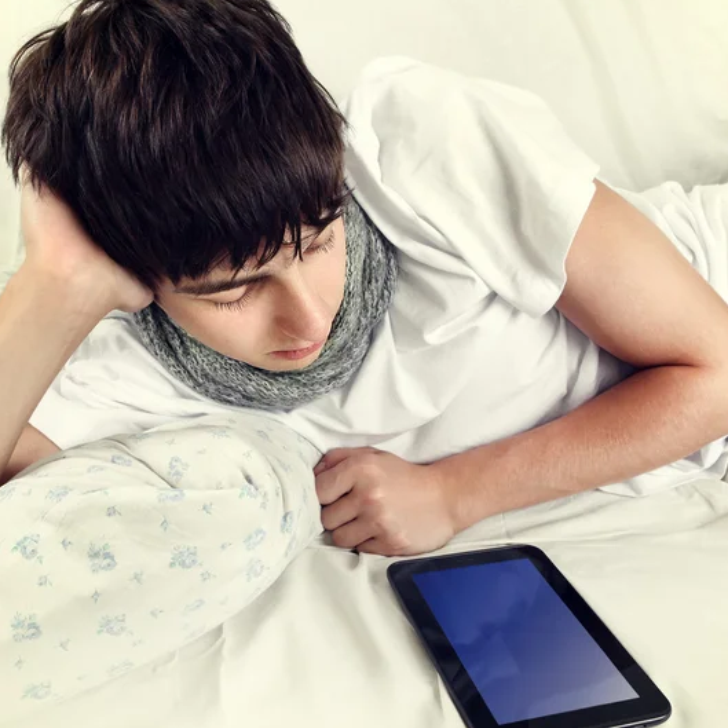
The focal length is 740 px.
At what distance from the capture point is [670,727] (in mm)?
466

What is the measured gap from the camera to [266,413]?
733mm

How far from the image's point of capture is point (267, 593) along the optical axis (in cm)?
59

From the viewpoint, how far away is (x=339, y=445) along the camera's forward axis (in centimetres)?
76

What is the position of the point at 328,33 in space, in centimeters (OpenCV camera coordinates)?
(-5, -44, 100)

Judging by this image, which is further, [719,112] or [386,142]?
[719,112]

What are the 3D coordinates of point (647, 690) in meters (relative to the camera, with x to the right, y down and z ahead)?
(0.19, 0.21, 0.48)

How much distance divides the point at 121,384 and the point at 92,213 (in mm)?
223

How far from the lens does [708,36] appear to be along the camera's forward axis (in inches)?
41.0

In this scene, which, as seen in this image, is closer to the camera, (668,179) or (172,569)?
(172,569)

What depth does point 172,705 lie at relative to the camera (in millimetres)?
484

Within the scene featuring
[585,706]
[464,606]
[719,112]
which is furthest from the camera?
[719,112]

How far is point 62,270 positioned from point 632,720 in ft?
1.65

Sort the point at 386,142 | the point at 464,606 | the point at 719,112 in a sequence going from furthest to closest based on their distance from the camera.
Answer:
the point at 719,112 > the point at 386,142 > the point at 464,606

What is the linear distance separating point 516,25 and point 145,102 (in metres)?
0.73

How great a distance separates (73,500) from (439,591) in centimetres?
28

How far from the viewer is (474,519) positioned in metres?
0.69

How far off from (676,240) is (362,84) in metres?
0.37

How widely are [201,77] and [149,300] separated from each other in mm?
195

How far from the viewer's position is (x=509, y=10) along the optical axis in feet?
3.37

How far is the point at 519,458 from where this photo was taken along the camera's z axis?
2.31 feet

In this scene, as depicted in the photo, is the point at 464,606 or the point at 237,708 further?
the point at 464,606

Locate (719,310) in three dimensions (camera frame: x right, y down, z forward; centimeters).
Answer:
(31, -5, 65)
